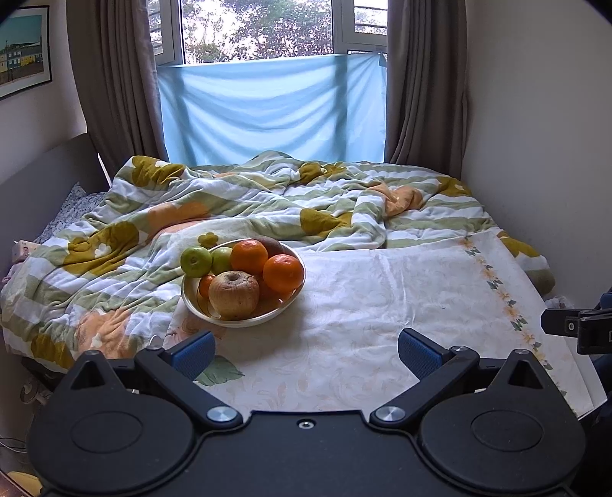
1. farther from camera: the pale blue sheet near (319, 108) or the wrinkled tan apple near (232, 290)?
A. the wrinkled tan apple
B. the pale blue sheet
B
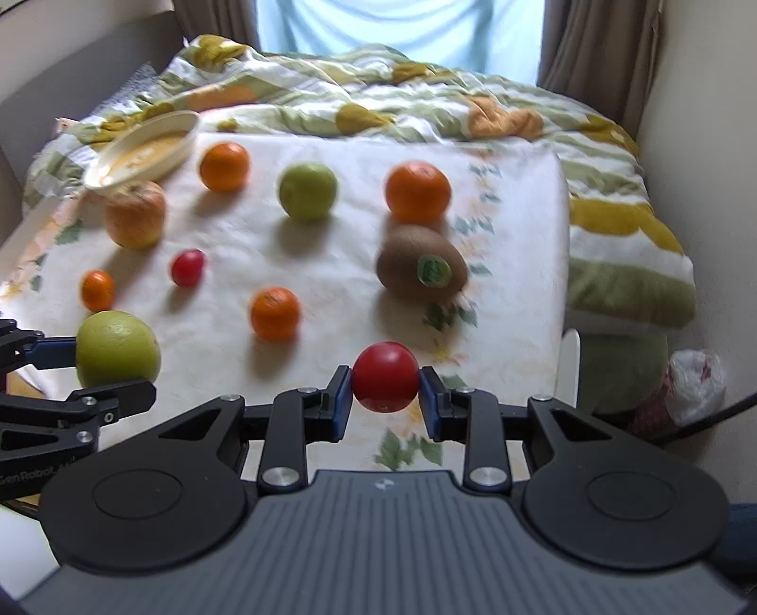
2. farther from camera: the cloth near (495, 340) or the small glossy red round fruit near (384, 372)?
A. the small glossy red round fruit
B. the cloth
B
